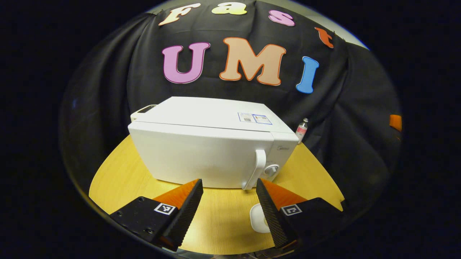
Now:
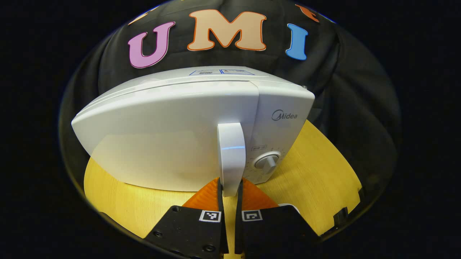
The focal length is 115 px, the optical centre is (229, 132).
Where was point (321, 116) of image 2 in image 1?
[319, 143]
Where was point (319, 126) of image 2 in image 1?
[316, 151]
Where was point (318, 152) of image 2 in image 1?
[308, 171]
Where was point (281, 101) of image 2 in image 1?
[281, 142]
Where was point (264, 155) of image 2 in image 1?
[270, 166]
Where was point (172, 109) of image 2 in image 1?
[239, 141]
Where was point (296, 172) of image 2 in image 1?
[289, 183]
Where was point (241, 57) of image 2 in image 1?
[260, 89]
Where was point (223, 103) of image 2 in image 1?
[259, 142]
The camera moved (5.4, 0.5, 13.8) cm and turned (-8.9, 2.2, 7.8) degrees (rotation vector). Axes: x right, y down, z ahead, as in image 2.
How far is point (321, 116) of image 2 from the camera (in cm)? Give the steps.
Match in image 1: (319, 143)
Lens distortion: too large to triangulate
Estimated depth ≈ 67.1 cm
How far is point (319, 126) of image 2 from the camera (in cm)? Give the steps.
Match in image 1: (316, 151)
Lens distortion: too large to triangulate
Estimated depth ≈ 72.4 cm
